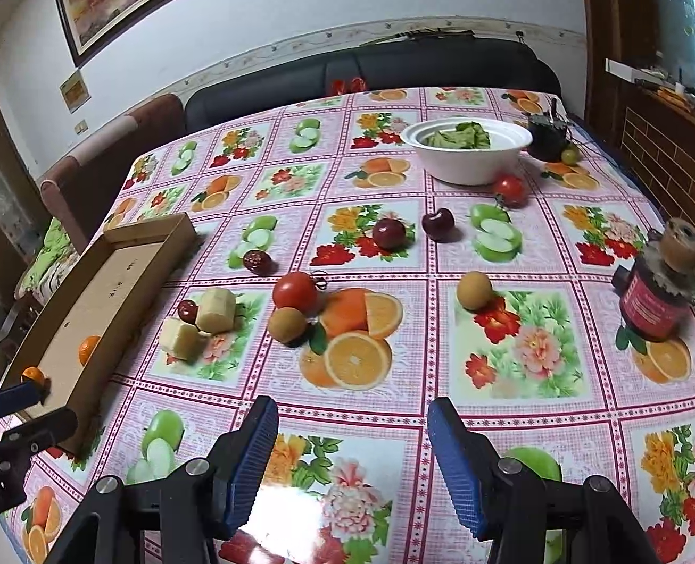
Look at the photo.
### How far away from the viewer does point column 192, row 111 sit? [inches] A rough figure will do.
It's roughly 58 inches from the lens.

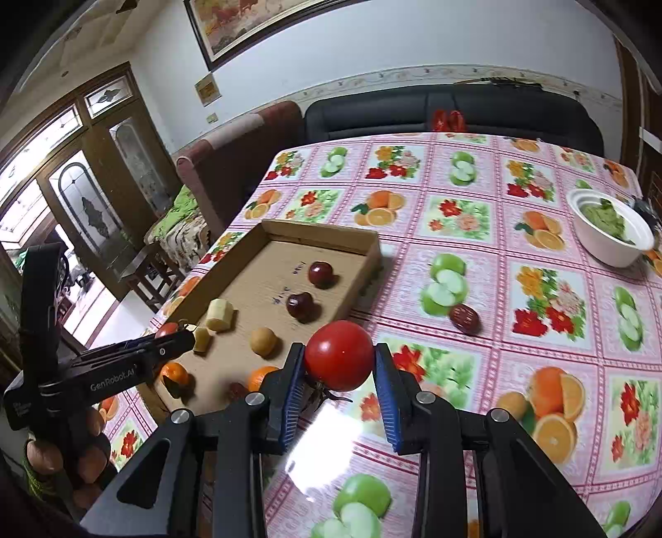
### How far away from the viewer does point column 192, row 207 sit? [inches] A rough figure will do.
It's roughly 75 inches from the lens.

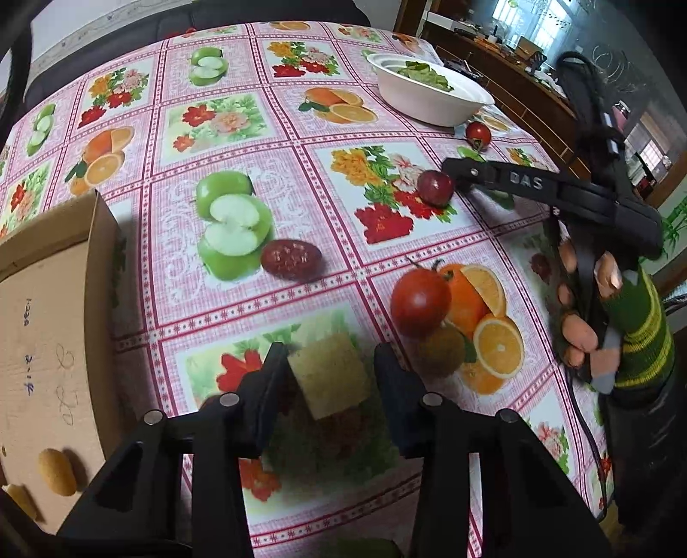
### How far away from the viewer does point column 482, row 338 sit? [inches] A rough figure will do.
It's roughly 6 inches from the lens.

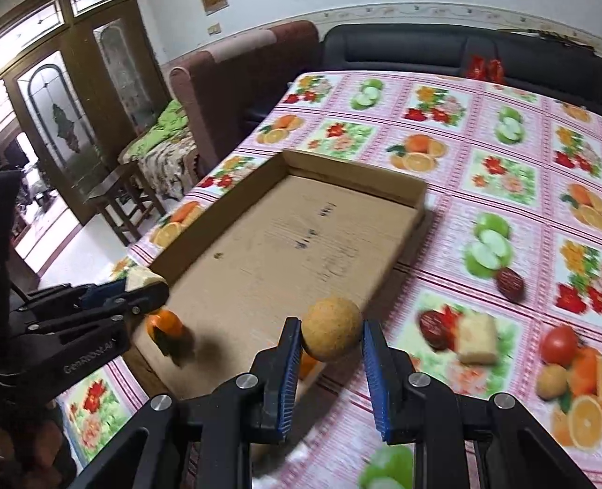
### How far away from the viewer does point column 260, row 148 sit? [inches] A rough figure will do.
It's roughly 18 inches from the lens.

